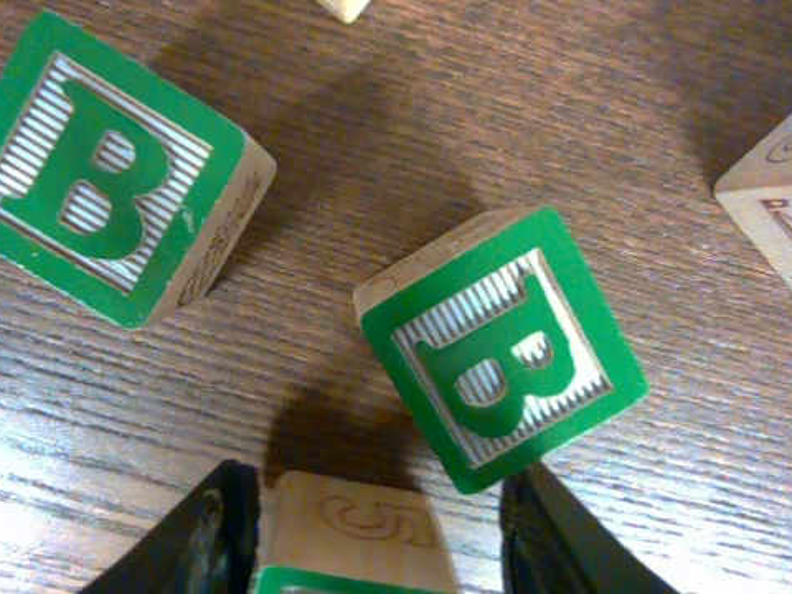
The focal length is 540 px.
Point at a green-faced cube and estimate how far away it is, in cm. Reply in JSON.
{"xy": [113, 179], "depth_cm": 6.7}
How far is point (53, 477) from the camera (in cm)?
10.4
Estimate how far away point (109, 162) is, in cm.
6.7
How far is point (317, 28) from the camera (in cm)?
9.5
